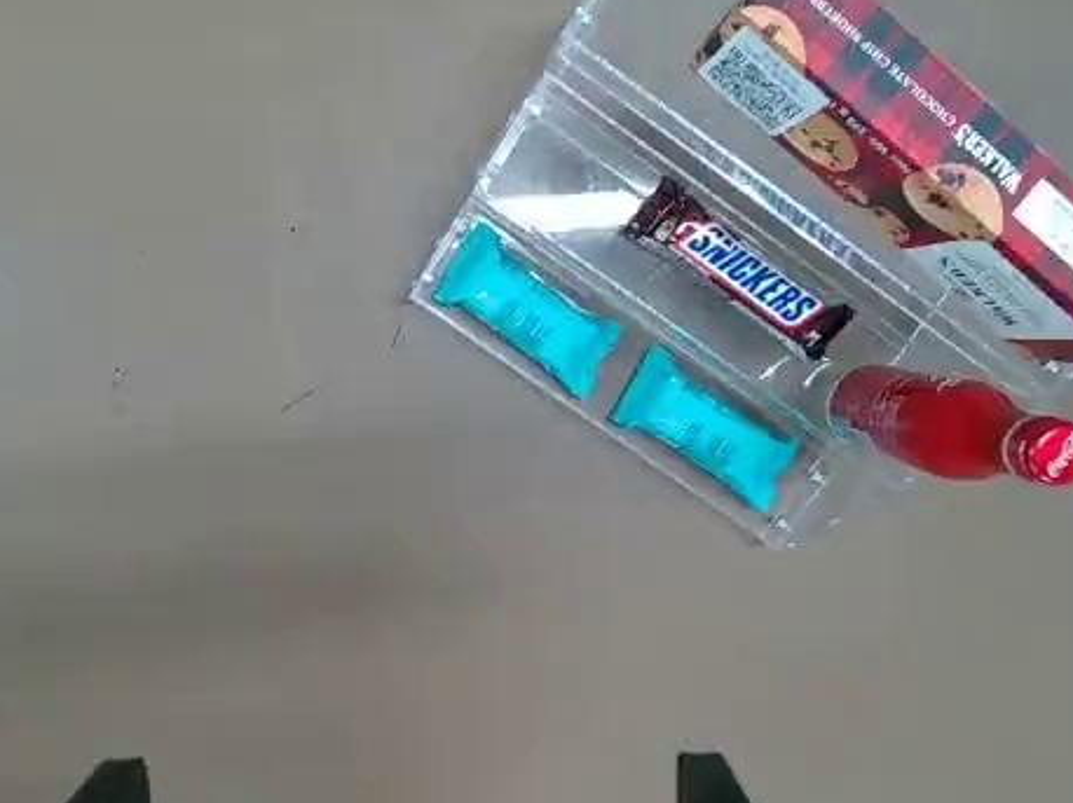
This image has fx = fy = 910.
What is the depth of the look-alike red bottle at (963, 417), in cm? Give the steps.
Physical size ≈ 4.9 cm
Edges: (954, 478), (969, 378)
Size in the image = √((969 − 954)² + (478 − 378)²) = 101 px
Depth = focal length × physical size / size in the image = 910 × 4.9 / 101 = 44.1 cm
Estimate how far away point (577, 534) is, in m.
0.641
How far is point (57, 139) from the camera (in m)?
0.595
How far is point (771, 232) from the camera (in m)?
0.506
